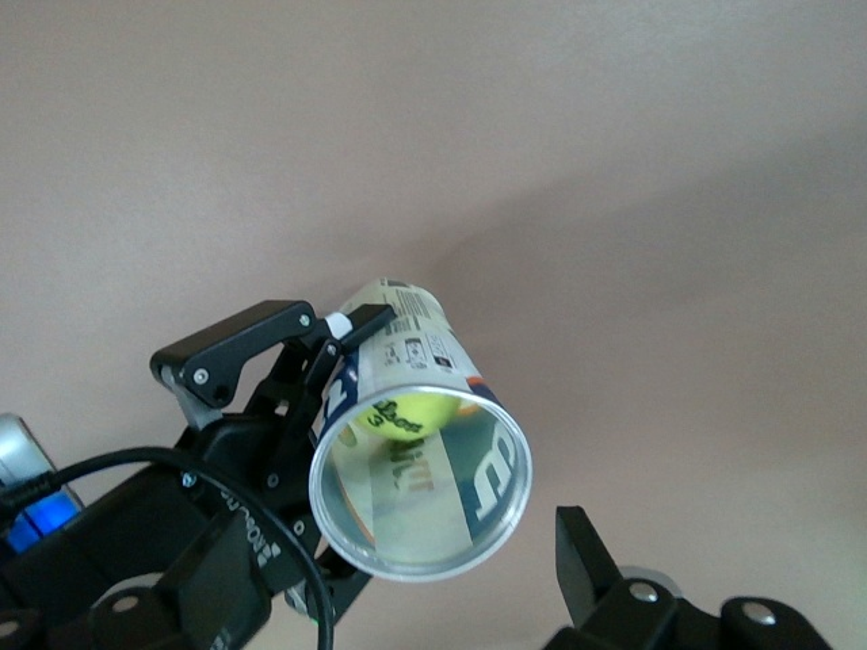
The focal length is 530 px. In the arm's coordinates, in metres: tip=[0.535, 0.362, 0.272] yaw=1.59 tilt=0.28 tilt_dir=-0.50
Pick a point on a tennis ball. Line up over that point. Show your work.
Tennis ball: at (411, 416)
Where the gripper would land: (430, 415)
Gap right in the picture: about -0.008 m
Gap up in the picture: about -0.001 m
Picture right, in the arm's axes = (cos(yaw), sin(yaw)) = (cos(1.59), sin(1.59)) = (-0.019, 1.000)
Picture up, in the arm's axes = (-sin(yaw), cos(yaw)) = (-1.000, -0.019)
Move = gap right * picture right + gap up * picture up = -0.008 * (-0.019, 1.000) + (-0.001) * (-1.000, -0.019) = (0.001, -0.008) m
Target = tip + move = (0.535, 0.362) + (0.001, -0.008) = (0.536, 0.354) m
Length of the move = sqrt(0.001^2 + (-0.008)^2) = 0.008 m
Lined up before moving (within 0.02 m)? 0.008 < 0.02, so yes
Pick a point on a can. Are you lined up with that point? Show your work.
Can: at (413, 511)
Where the gripper would land: (430, 415)
Gap right in the picture: about -0.001 m
Gap up in the picture: about -0.019 m
Picture right, in the arm's axes = (cos(yaw), sin(yaw)) = (cos(1.59), sin(1.59)) = (-0.019, 1.000)
Picture up, in the arm's axes = (-sin(yaw), cos(yaw)) = (-1.000, -0.019)
Move = gap right * picture right + gap up * picture up = -0.001 * (-0.019, 1.000) + (-0.019) * (-1.000, -0.019) = (0.019, -0.001) m
Target = tip + move = (0.535, 0.362) + (0.019, -0.001) = (0.554, 0.361) m
Length of the move = sqrt(0.019^2 + (-0.001)^2) = 0.019 m
Lined up (within 0.02 m)? 0.019 < 0.02, so yes
